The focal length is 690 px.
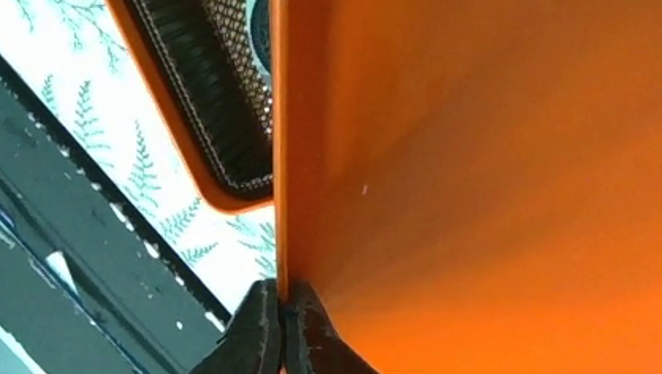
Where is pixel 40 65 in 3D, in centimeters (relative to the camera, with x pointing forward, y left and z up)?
(31.1, 13.5, 5.6)

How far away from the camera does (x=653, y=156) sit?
0.150 meters

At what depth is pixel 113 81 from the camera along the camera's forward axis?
0.305 metres

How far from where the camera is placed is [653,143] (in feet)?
0.488

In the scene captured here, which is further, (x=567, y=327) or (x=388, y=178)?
(x=567, y=327)

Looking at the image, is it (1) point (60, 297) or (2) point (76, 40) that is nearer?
(2) point (76, 40)

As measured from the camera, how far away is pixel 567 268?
0.163 metres

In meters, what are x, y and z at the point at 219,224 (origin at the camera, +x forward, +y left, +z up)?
(0.321, 0.053, -0.018)

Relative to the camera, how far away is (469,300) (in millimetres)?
163

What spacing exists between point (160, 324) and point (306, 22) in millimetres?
267

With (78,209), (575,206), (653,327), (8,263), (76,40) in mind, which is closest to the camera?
(575,206)

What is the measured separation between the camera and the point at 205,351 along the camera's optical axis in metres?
0.353

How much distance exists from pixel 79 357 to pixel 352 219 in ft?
0.936

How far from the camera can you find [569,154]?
14.7cm

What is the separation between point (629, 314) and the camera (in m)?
0.174

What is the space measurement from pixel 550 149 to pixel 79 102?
23.6 centimetres

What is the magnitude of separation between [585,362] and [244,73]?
0.169 meters

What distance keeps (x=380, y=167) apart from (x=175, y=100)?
0.129 metres

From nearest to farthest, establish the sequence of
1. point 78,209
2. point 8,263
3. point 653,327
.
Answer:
point 653,327 < point 78,209 < point 8,263

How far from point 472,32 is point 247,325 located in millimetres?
68

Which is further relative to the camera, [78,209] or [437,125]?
[78,209]

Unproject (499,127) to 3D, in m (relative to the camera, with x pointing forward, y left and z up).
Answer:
(0.141, -0.034, 0.012)

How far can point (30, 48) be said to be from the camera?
0.309 m
